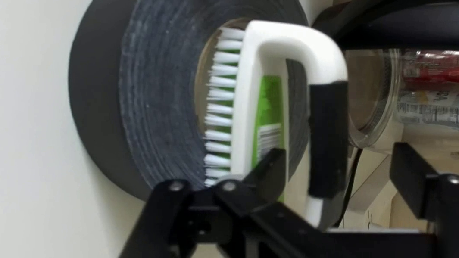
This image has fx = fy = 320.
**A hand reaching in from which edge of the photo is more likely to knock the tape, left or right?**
left

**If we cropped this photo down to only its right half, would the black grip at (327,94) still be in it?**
yes

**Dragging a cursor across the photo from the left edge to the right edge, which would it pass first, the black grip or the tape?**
the tape

